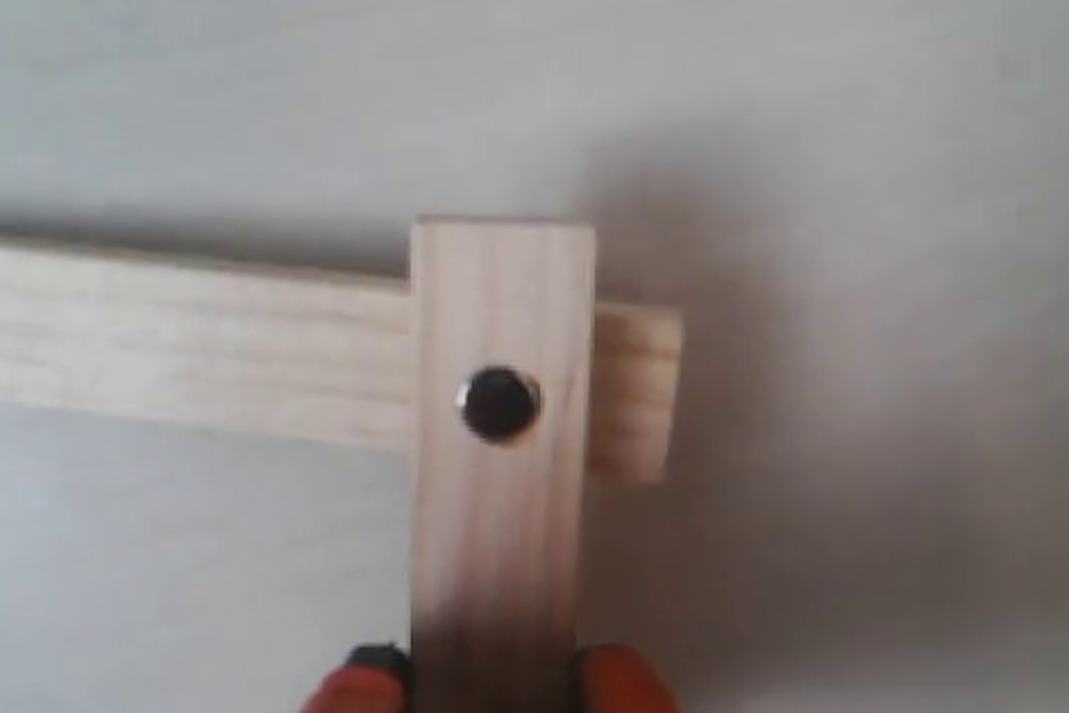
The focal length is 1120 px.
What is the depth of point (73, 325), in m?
0.12
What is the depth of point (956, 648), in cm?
14.2
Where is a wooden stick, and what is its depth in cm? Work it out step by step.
Location: (507, 291)
Opposite edges: (413, 621), (572, 627)
Apparent size = sqrt((572 - 413)**2 + (627 - 621)**2) = 159 px
Actual size ~ 1.5 cm
Distance from the camera = focal length * actual size / apparent size = 1120 * 1.5 / 159 = 10.6 cm
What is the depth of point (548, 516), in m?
0.10
